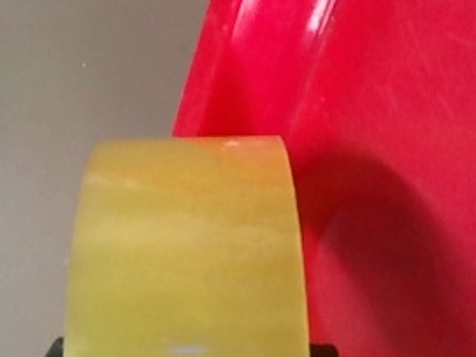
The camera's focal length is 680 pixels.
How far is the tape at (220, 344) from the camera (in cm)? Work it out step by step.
Physical size ≈ 4.6 cm
Edges: (65, 344), (306, 344)
Apparent size = 306 − 65 = 241 px
Distance = focal length × physical size ÷ apparent size = 680 × 4.6 ÷ 241 = 13.0 cm
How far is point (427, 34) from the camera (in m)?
0.18
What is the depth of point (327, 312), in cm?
21.6
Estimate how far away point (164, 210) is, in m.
0.14
